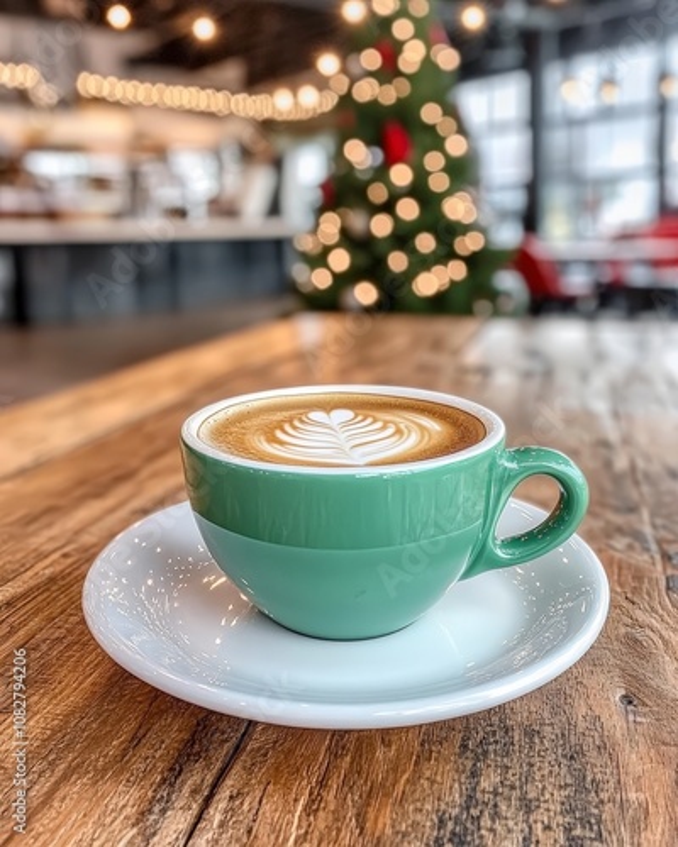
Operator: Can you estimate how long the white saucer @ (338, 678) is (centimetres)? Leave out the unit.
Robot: 14.5
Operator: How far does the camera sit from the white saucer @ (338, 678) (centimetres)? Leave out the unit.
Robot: 36.3
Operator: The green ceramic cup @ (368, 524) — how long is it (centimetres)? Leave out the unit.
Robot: 11.0
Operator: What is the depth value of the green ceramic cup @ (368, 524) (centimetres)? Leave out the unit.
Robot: 36.8
